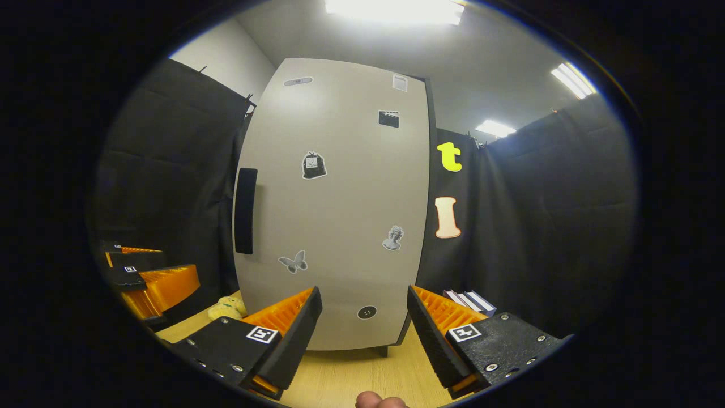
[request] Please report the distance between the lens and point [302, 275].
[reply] Close to 20.4 cm.
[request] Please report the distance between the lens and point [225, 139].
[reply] Close to 80.6 cm.
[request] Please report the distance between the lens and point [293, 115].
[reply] Close to 19.5 cm.
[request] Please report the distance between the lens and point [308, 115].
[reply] Close to 20.1 cm.
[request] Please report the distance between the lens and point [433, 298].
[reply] Close to 10.8 cm.
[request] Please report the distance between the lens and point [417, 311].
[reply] Close to 10.3 cm.
